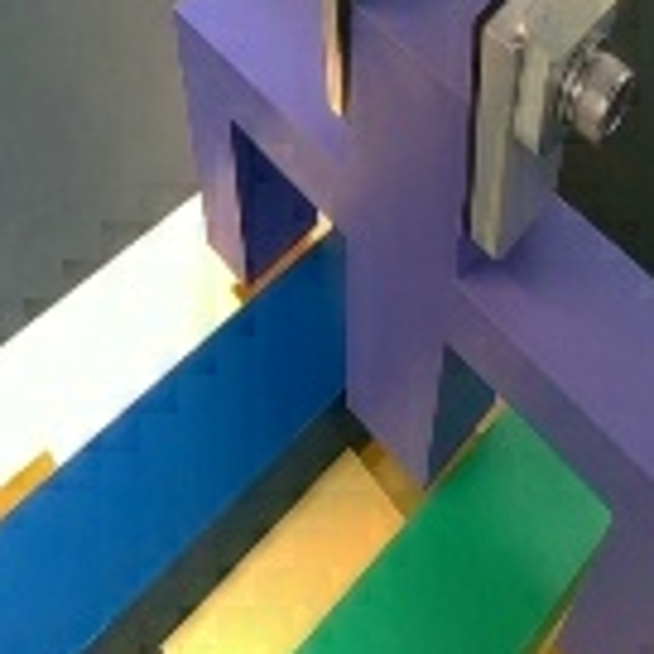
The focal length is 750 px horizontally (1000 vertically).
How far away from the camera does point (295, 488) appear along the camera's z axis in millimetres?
223

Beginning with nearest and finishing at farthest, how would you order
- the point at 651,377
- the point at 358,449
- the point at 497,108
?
the point at 497,108, the point at 651,377, the point at 358,449

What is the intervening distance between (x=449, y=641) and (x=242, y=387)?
0.251 feet

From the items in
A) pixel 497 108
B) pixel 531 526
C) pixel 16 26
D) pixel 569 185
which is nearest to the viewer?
pixel 497 108

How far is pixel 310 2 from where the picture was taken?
0.186 metres

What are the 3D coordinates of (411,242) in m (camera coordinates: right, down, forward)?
(0.017, -0.013, 0.152)

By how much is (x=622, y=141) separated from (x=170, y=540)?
0.214m

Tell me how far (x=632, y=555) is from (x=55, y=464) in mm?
176

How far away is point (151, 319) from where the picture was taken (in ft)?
0.852

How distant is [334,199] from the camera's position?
16.7 centimetres

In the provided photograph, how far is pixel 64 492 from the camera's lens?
202 mm

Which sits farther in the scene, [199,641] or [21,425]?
[21,425]

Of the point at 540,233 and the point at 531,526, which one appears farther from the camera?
the point at 531,526

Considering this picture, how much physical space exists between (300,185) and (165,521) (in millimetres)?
74

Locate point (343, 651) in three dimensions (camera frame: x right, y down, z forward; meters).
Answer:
(0.004, 0.058, 0.181)

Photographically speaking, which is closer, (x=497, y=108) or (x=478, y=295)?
(x=497, y=108)

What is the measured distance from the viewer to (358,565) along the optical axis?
21.9 cm

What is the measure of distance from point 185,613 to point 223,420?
4.1 cm

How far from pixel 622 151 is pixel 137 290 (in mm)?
195

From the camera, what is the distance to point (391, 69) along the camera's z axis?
132 millimetres

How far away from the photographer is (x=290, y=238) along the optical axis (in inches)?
9.29

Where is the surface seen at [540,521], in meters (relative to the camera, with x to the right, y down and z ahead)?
(0.056, 0.038, 0.192)

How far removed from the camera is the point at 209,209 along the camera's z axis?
0.227m
